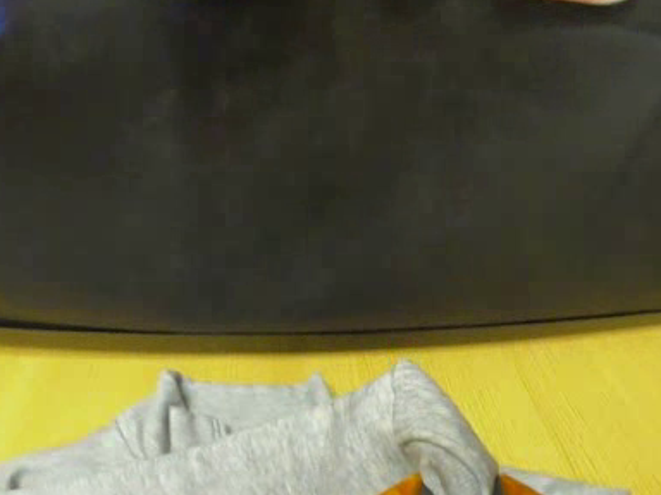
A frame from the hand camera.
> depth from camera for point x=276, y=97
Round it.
14 inches.
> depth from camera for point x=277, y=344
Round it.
19 inches.
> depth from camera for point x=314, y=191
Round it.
15 inches.
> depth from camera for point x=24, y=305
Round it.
18 inches.
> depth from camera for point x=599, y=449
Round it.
14 inches.
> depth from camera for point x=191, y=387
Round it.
16 inches.
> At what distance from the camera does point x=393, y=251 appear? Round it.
16 inches.
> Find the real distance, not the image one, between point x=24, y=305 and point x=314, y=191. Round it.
12 inches.
